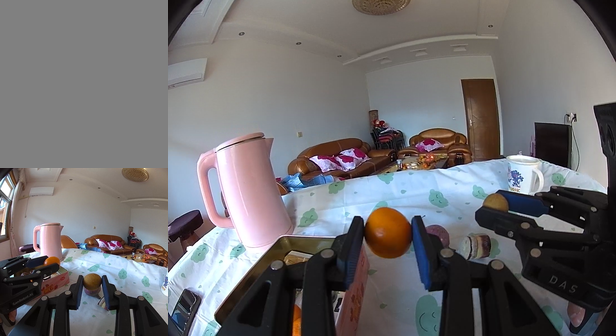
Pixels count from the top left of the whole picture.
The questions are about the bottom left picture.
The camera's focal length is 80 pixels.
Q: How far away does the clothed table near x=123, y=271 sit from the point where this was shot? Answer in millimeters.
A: 341 millimeters.
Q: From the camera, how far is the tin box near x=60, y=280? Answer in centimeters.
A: 24.2 centimeters.
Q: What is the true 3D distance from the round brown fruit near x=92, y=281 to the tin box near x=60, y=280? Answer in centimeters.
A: 17.4 centimeters.
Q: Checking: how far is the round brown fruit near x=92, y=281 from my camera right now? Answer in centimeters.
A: 10.3 centimeters.
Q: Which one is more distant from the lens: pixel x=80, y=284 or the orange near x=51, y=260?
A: The orange near x=51, y=260.
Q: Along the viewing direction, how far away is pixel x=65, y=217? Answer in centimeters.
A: 241.7 centimeters.
